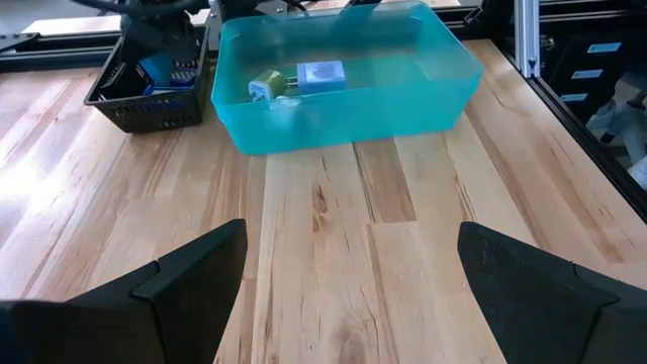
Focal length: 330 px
Input: 0.03 metres — is point [586, 304] closer than that to the camera?
[1] No
[2] Yes
Output: [1] No
Input: Less than 0.17 metres from the camera: is that where point [88, 151] is?
[1] Yes
[2] No
Output: [2] No
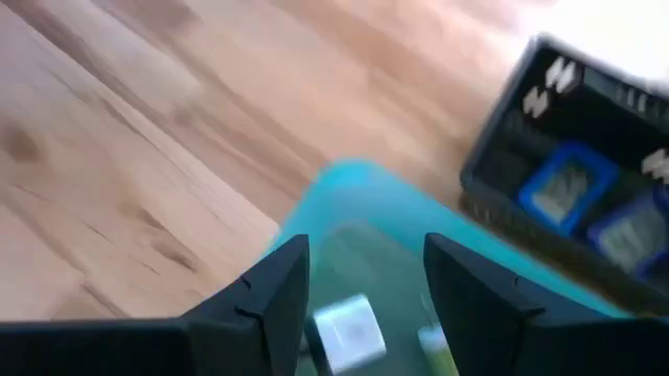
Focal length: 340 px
Input: 0.1 metres — is point [82, 149] closer than that to the camera?
[1] No
[2] Yes
Output: [1] No
Input: Less than 0.1 metres from the camera: is that where point [99, 160] is?
[1] Yes
[2] No
Output: [2] No
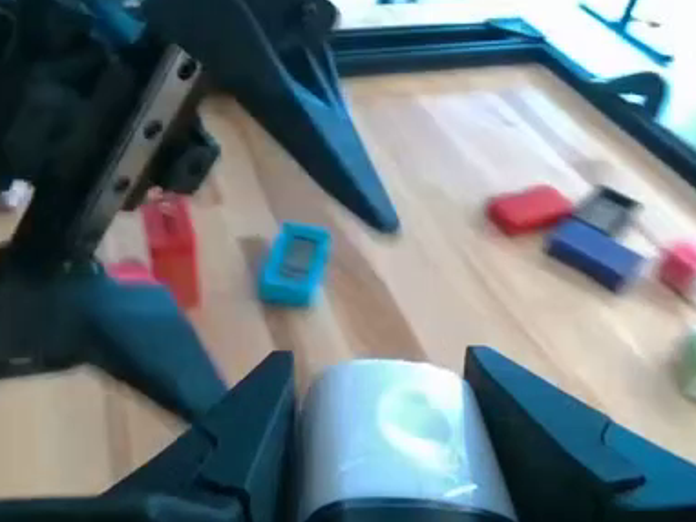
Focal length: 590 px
Input: 0.4 metres — is point [548, 73] closer than that to the camera?
[1] No
[2] Yes
Output: [1] No
Input: Less than 0.2 metres from the camera: is that where point [327, 137] is?
[1] No
[2] Yes
Output: [2] Yes
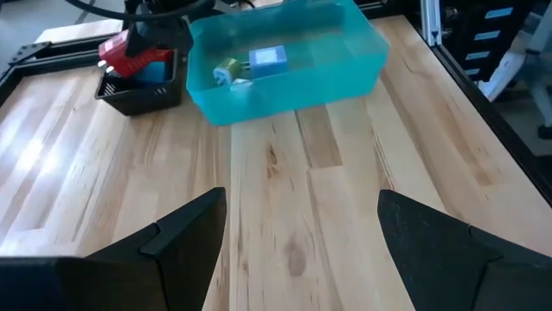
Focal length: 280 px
Input: 0.2 metres — is point [29, 157] closer than that to the camera?
[1] No
[2] Yes
Output: [1] No
Input: Less than 5 metres from the camera: is that where point [33, 31] is?
[1] Yes
[2] No
Output: [1] Yes
